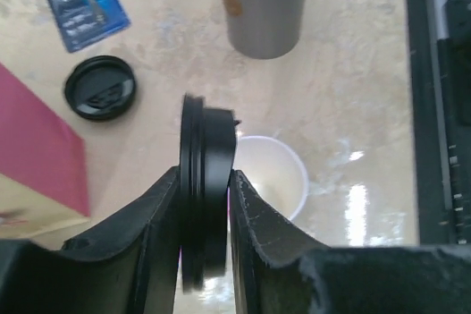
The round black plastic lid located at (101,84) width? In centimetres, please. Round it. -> 9 centimetres
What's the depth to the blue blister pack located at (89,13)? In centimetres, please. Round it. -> 54 centimetres
